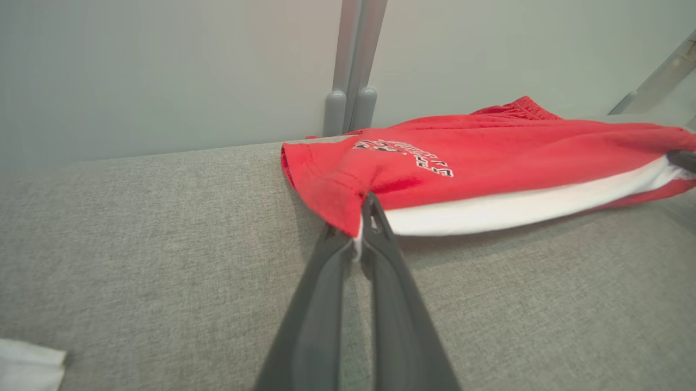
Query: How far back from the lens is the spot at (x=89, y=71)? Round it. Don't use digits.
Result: thirteen inches
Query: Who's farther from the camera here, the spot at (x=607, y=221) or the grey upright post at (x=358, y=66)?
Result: the grey upright post at (x=358, y=66)
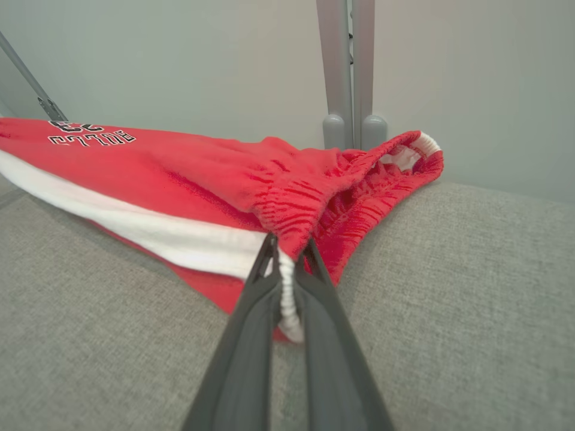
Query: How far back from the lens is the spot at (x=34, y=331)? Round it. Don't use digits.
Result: six inches
